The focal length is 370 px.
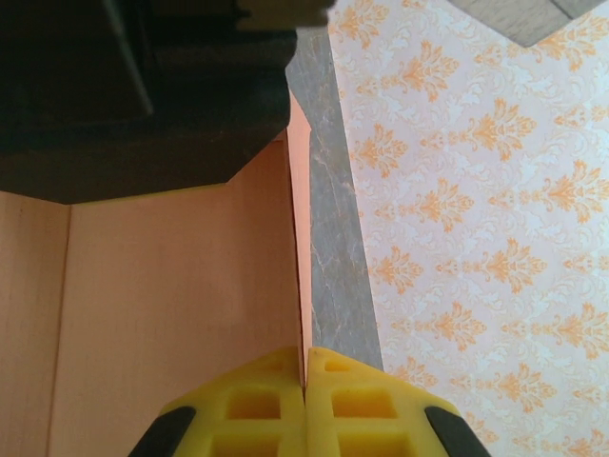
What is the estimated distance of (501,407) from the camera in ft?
1.41

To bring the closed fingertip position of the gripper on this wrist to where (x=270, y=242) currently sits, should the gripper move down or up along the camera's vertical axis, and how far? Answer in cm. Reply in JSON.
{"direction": "up", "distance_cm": 3.0}

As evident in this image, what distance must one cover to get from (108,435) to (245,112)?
0.13 m

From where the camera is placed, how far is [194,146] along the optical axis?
6.6 cm

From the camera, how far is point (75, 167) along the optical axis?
0.216 feet

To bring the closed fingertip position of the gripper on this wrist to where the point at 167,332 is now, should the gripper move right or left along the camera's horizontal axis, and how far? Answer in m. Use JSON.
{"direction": "left", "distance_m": 0.047}

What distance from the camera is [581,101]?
0.34 metres

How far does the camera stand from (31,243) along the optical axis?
0.401ft

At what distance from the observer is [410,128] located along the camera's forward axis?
405mm

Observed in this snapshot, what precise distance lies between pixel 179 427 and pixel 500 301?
1.375 feet

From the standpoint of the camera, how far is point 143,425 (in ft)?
0.41

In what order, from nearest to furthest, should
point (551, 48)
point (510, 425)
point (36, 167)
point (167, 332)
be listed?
point (36, 167) < point (167, 332) < point (551, 48) < point (510, 425)

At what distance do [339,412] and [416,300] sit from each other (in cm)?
39.8

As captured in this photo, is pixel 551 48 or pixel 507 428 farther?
pixel 507 428

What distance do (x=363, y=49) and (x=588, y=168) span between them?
253 mm

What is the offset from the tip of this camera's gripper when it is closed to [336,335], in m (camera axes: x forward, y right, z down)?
(0.267, 0.027, 0.072)

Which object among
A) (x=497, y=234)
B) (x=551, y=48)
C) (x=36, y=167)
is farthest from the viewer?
(x=497, y=234)

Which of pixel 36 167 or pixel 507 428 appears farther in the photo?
pixel 507 428

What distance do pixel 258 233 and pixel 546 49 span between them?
0.36m

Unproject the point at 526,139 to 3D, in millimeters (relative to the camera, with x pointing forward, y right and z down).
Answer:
(361, 214, -84)

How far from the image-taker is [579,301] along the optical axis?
0.37 m

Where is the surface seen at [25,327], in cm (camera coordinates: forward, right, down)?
(12.2, -9.4, 3.4)

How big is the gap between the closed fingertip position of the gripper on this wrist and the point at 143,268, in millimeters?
69

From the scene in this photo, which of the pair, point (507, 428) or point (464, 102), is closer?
point (464, 102)

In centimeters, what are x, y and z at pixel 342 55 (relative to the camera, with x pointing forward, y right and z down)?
(41.8, 3.8, -19.1)

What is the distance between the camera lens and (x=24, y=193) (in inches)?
2.91
